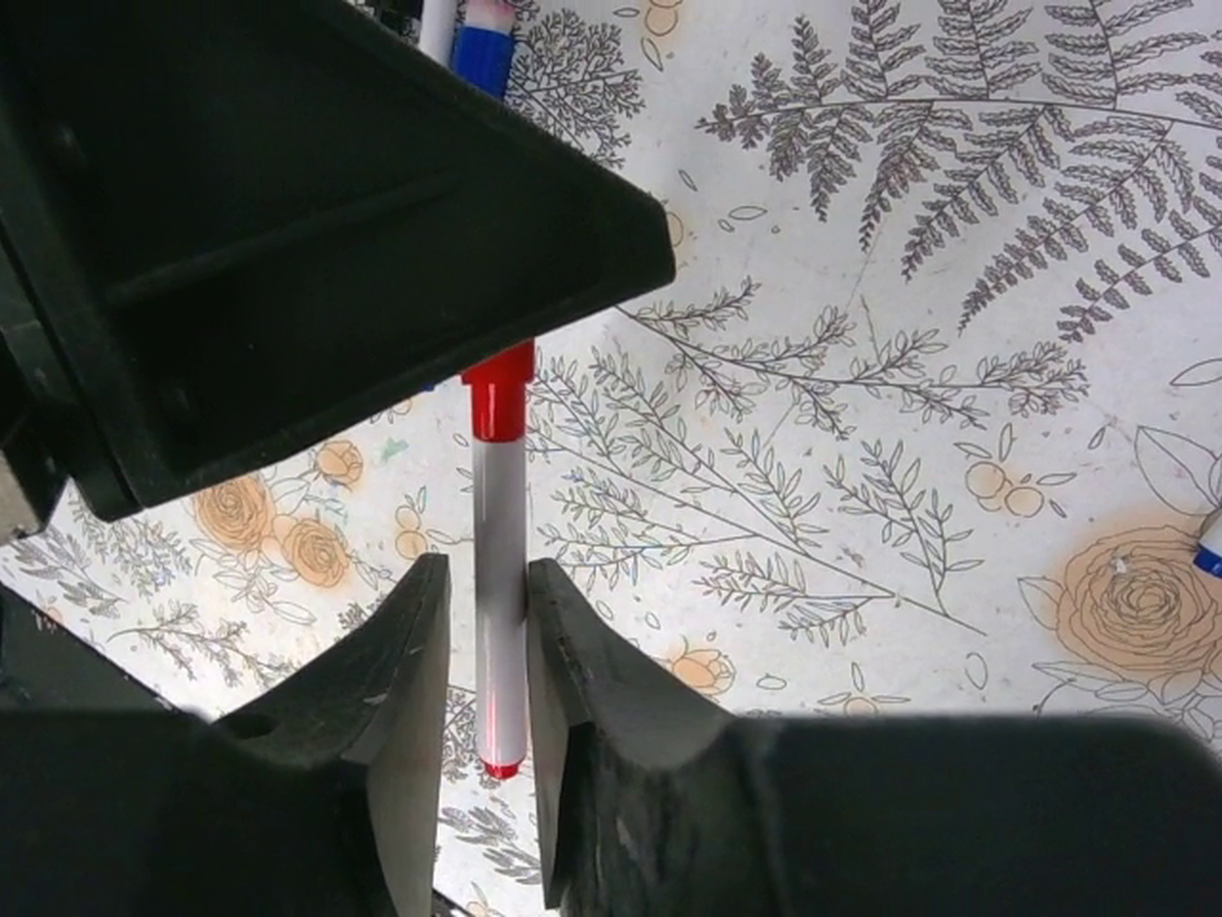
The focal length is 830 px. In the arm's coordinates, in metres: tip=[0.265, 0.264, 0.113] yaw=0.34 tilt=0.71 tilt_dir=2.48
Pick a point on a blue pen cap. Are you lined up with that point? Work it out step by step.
Blue pen cap: pixel (1207, 558)
Going straight down, the gripper lands at: (488, 569)
Offset right in the picture: about 0.135 m
Offset up in the picture: about -0.016 m
Picture right, in the arm's axes = (cos(yaw), sin(yaw)) = (cos(0.34), sin(0.34)) = (0.943, 0.333)
Picture up, in the arm's axes = (-sin(yaw), cos(yaw)) = (-0.333, 0.943)
Move = offset right * picture right + offset up * picture up = 0.135 * (0.943, 0.333) + (-0.016) * (-0.333, 0.943) = (0.133, 0.030) m
Goal = tip + move = (0.265, 0.264) + (0.133, 0.030) = (0.398, 0.294) m
Distance to move = sqrt(0.133^2 + 0.030^2) = 0.136 m
Lined up (within 0.02 m)? 0.136 >= 0.02, so no
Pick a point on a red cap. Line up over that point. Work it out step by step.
Red cap: pixel (499, 381)
Going straight down, the gripper lands at: (488, 569)
Offset right in the picture: about 0.005 m
Offset up in the picture: about 0.036 m
Picture right, in the arm's axes = (cos(yaw), sin(yaw)) = (cos(0.34), sin(0.34)) = (0.943, 0.333)
Picture up, in the arm's axes = (-sin(yaw), cos(yaw)) = (-0.333, 0.943)
Move = offset right * picture right + offset up * picture up = 0.005 * (0.943, 0.333) + 0.036 * (-0.333, 0.943) = (-0.007, 0.036) m
Goal = tip + move = (0.265, 0.264) + (-0.007, 0.036) = (0.258, 0.300) m
Distance to move = sqrt((-0.007)^2 + 0.036^2) = 0.037 m
Lined up already (within 0.02 m)? 0.037 >= 0.02, so no
